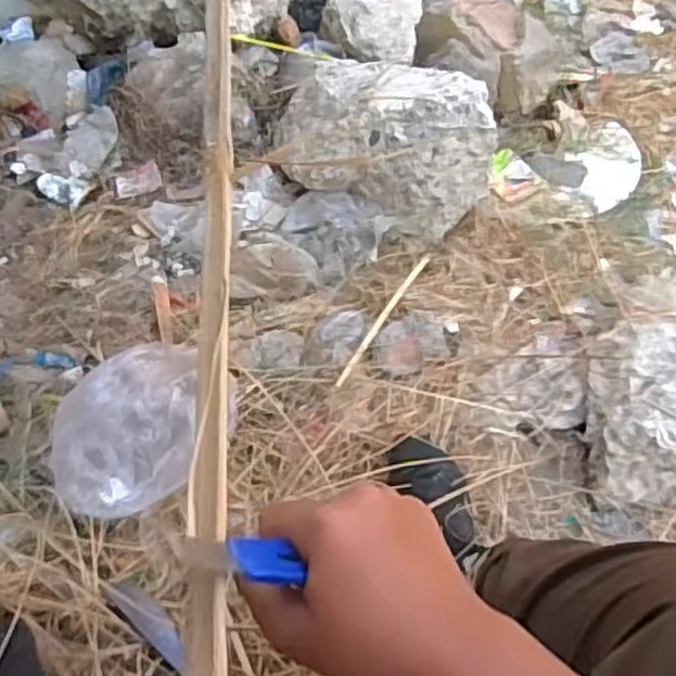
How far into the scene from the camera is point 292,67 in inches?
53.44

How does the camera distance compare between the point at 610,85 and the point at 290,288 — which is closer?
the point at 290,288

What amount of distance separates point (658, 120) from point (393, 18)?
1.735 feet

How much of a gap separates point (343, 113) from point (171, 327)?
0.40 meters

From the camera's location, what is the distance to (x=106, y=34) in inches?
51.49

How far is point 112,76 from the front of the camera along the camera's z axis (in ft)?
4.46

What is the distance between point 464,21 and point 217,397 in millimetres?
1177

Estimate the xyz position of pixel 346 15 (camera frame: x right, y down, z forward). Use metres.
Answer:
(0.017, -0.603, 1.365)

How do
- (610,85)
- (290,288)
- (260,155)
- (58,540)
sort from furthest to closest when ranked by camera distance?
(610,85) → (260,155) → (290,288) → (58,540)

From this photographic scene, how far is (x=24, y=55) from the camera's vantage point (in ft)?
4.31

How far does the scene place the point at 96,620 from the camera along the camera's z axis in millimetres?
791

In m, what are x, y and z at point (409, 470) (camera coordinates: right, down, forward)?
(0.083, 0.148, 0.896)

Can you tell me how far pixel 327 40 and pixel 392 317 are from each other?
617mm

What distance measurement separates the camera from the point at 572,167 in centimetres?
131.2

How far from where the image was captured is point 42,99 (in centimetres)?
130.1

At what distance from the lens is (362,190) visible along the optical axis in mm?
1164

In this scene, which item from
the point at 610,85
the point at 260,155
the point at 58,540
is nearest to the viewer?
the point at 58,540

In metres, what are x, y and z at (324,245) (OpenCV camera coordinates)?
(-0.019, -0.142, 1.135)

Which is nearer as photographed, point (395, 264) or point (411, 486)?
point (411, 486)

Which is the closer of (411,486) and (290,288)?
(411,486)

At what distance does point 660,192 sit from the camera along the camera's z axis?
1282 millimetres

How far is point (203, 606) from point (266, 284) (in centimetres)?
77.4

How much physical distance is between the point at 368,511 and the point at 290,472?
22.00 inches
